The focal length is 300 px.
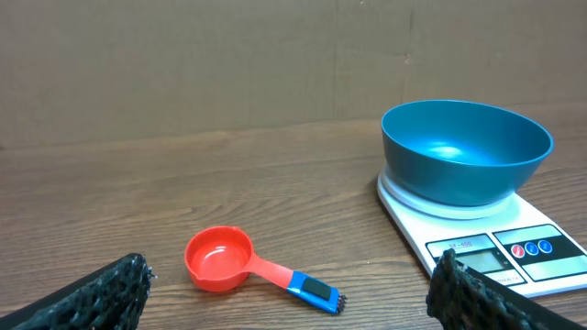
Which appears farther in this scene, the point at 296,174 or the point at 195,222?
the point at 296,174

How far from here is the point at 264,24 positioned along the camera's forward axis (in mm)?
525

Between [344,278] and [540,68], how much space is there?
26.27 inches

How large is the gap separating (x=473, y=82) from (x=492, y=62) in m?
0.050

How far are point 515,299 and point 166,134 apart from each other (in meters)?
0.619

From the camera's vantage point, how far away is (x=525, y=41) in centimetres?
59.7

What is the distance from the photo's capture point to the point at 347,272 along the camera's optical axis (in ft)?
0.960

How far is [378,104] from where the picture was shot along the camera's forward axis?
0.623 m

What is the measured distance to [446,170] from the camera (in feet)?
0.907

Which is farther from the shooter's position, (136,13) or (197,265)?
(136,13)

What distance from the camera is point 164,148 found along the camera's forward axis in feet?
1.776

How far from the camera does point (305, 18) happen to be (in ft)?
1.737

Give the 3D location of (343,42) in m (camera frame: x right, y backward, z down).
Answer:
(0.091, -0.556, -0.231)

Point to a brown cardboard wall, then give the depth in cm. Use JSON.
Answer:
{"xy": [229, 63], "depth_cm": 54.8}

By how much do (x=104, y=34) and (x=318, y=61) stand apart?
375 mm

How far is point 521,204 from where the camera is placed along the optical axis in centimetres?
33.1

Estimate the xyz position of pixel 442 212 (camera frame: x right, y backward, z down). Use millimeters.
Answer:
(155, -311, 49)

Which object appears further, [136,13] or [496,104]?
[496,104]
